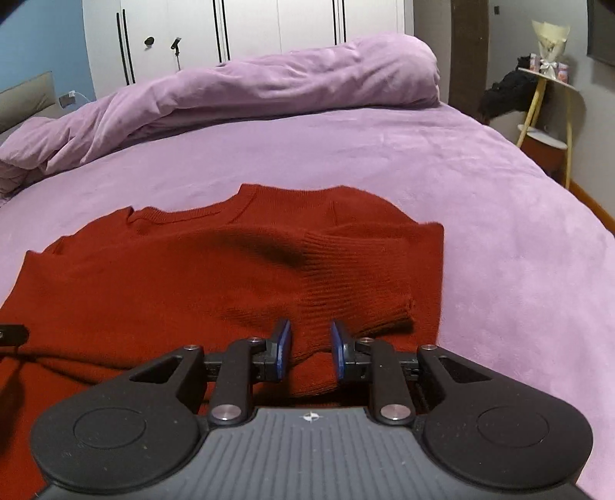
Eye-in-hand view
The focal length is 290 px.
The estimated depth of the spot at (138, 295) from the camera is 0.176 metres.
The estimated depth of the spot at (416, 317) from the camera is 0.150 metres.
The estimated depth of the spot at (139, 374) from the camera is 0.068 metres.
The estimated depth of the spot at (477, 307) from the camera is 0.165 metres.
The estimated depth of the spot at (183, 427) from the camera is 0.048 metres.
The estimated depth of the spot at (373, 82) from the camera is 0.566 metres.
